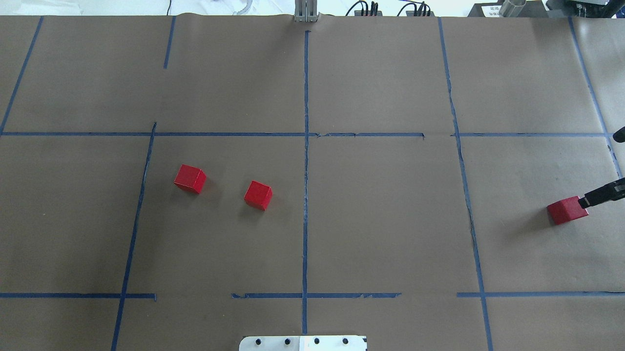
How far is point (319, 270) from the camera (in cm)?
77.6
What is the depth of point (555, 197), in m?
0.836
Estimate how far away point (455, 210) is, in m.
0.827
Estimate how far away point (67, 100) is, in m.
0.928
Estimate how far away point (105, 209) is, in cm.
82.2
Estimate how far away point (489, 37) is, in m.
1.022
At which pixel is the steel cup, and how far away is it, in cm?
(509, 8), 107.5 cm
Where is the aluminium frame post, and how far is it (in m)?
(305, 10), 0.993 m
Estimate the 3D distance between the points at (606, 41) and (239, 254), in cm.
122.1
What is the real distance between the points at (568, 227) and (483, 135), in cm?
29.2
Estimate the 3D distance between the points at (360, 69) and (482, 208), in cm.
49.4
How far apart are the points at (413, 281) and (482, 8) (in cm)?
89.9
